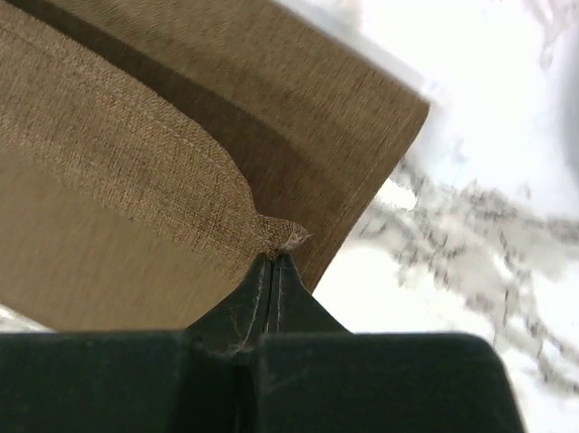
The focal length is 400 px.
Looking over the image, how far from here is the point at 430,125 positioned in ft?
0.597

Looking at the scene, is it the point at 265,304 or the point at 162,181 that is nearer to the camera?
the point at 265,304

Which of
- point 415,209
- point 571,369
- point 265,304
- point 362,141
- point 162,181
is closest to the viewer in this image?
point 265,304

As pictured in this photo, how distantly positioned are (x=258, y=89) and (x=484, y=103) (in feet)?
0.330

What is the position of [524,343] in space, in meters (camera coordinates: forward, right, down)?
(0.237, 0.142, 0.077)

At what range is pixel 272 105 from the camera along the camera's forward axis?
17.9 cm

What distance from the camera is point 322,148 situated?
0.596 feet

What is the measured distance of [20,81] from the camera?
0.148 m

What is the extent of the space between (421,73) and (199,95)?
0.328 feet

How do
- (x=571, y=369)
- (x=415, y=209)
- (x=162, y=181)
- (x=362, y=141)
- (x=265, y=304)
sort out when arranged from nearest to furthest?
1. (x=265, y=304)
2. (x=162, y=181)
3. (x=362, y=141)
4. (x=415, y=209)
5. (x=571, y=369)

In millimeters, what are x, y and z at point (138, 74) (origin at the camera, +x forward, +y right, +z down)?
(182, -70, -66)

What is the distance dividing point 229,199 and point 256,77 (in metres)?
0.059

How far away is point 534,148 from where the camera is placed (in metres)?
0.179

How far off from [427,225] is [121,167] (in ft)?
0.495

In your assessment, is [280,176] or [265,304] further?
[280,176]

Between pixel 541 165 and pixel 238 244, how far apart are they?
144mm

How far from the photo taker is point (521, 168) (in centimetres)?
18.5

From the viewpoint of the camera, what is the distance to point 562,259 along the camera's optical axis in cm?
20.5

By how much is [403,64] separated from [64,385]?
6.85 inches

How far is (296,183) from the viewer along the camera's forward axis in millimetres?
187

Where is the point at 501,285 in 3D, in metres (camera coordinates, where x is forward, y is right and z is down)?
(0.219, 0.118, 0.038)

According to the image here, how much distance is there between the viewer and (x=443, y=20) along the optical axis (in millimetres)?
160
